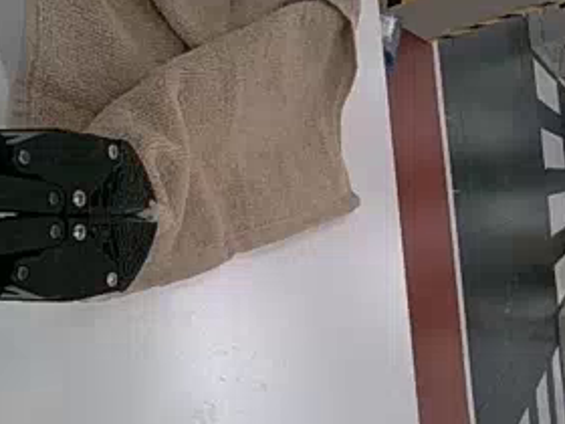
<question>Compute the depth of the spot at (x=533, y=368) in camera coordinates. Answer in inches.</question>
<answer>around 175.0 in</answer>
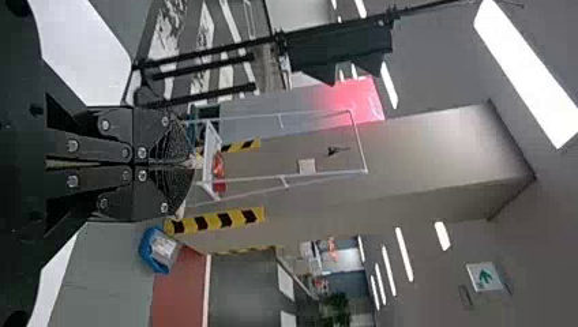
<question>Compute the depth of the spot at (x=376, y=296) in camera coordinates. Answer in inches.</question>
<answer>around 434.9 in</answer>
